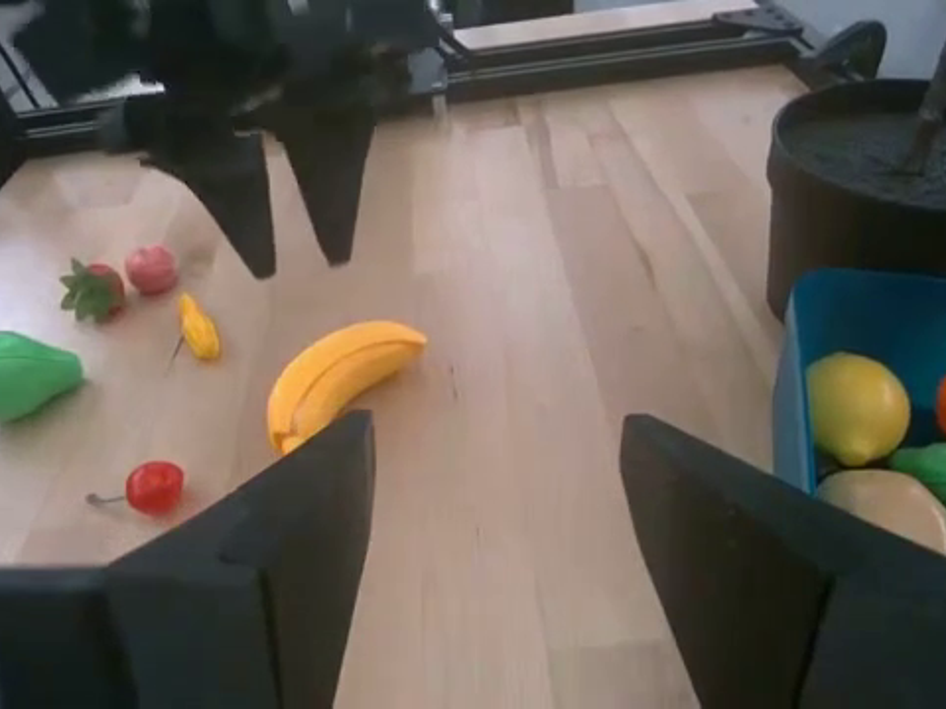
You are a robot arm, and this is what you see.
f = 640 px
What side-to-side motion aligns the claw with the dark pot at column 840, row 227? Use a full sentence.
The horizontal offset in the image from the tool tip to the dark pot is 6.4 inches right.
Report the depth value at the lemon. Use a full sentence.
By my estimate, the lemon is 10.1 inches from the camera.
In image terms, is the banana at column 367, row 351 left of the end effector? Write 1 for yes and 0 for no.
1
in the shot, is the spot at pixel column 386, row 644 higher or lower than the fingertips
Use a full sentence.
The spot at pixel column 386, row 644 is lower in the shot.
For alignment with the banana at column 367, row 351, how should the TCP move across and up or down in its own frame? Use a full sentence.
The in-plane displacement from the gripper axis to the banana at column 367, row 351 amounts to 1.8 inches left and 2.4 inches down.
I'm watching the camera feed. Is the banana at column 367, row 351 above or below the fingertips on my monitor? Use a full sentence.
The banana at column 367, row 351 appears above the fingertips in the picture.
